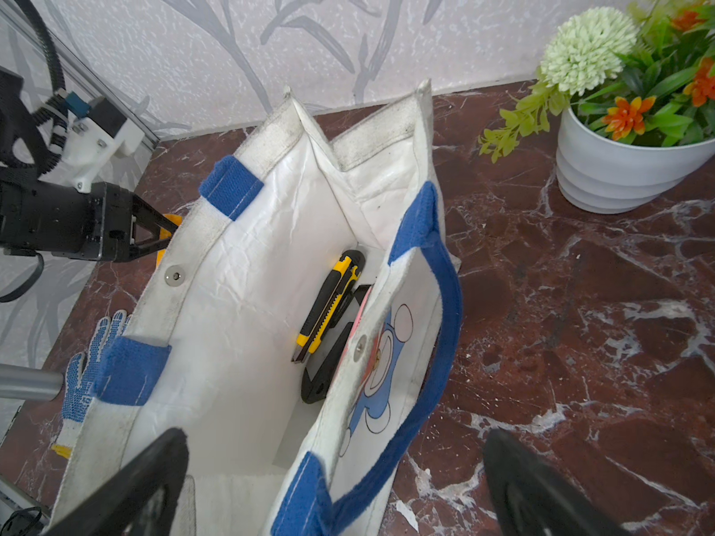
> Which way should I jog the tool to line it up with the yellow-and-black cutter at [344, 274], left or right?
right
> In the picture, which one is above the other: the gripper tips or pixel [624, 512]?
the gripper tips
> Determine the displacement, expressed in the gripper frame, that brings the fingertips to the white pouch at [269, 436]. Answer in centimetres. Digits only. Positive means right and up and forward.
(-7.0, -21.0, 15.5)
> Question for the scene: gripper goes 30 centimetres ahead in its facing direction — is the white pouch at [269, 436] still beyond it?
no
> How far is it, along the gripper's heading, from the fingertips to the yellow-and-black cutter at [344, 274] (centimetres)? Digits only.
28.8
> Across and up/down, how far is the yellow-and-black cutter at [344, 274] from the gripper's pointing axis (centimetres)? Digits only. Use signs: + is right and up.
(1.2, -9.2)
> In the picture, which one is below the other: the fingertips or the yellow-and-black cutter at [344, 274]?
the fingertips
